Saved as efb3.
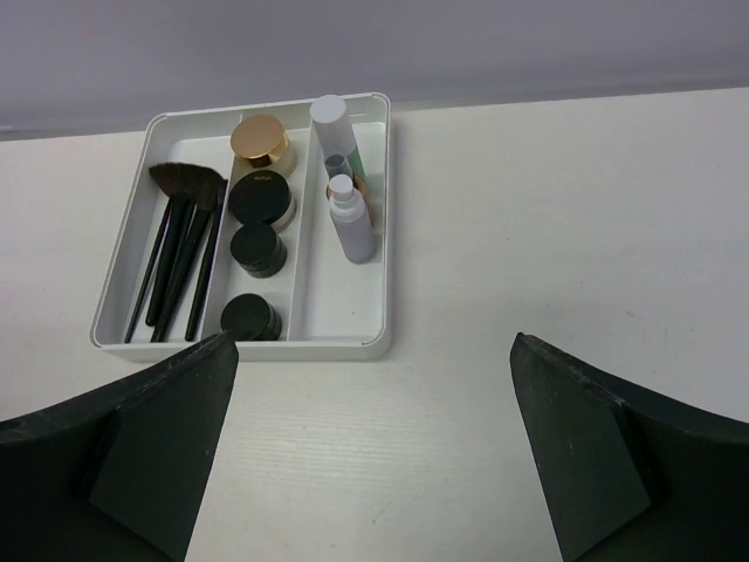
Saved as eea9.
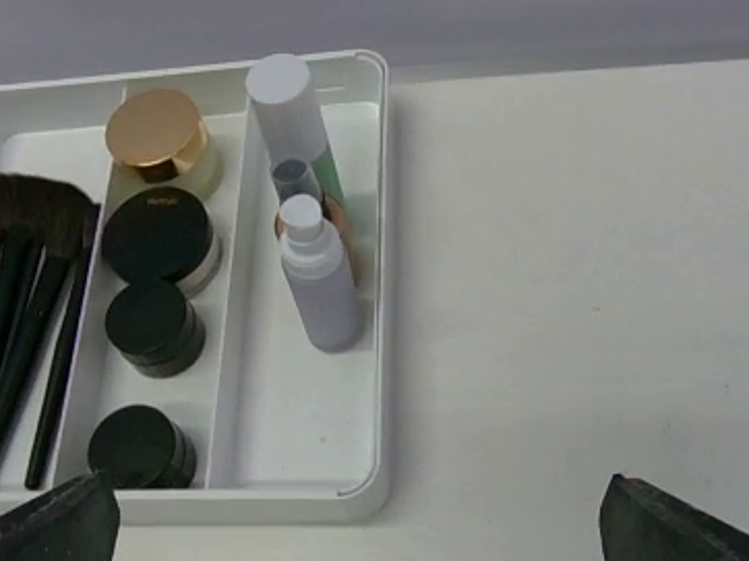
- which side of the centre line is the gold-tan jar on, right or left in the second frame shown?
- Left.
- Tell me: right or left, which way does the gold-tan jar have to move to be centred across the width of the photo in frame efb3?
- Right.
